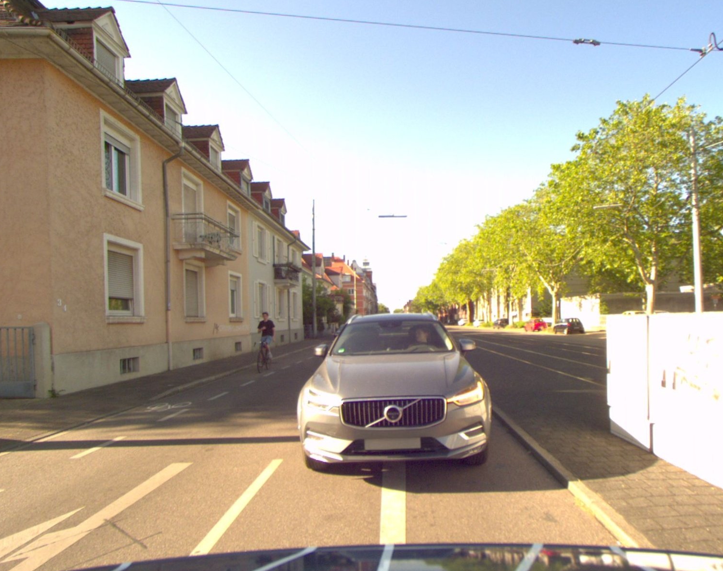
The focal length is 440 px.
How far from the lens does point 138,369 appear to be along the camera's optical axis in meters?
12.6

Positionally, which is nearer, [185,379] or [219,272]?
[185,379]

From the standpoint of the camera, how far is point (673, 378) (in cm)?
371

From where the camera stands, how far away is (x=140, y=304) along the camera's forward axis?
1310cm

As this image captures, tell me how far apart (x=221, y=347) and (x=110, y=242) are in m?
7.60

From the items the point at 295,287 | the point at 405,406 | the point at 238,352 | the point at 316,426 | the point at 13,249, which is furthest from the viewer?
the point at 295,287

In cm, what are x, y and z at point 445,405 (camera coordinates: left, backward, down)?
(-76, -377, 107)

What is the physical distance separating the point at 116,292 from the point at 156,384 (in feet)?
8.86

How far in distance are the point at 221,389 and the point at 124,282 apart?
4.14 meters

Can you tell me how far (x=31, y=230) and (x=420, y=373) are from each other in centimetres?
933

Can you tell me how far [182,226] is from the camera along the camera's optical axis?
15.3 m

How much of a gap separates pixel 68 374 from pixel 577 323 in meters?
38.2

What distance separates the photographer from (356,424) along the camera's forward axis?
12.7ft

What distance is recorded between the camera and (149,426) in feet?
25.0

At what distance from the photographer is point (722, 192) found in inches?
968

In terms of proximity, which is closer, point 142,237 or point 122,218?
point 122,218

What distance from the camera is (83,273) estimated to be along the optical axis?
10.9m

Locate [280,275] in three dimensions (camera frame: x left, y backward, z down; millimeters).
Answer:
(4977, -28084, -503)

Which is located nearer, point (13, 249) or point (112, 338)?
point (13, 249)

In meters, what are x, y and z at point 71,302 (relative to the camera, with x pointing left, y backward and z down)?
(6.51, -10.39, 0.43)

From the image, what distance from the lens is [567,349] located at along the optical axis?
18.8m

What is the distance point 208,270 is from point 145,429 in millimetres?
10988

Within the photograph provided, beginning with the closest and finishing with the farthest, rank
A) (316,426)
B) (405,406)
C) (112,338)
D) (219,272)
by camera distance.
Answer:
(405,406)
(316,426)
(112,338)
(219,272)
